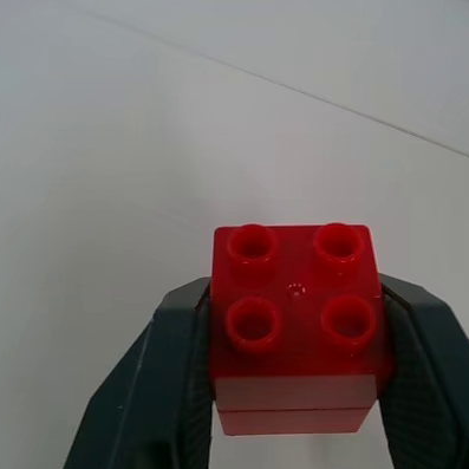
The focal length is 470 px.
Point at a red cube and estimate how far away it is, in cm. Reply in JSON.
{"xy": [297, 326], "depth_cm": 7.8}
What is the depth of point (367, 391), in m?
0.08
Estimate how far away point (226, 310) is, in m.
0.08
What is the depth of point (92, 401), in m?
0.06
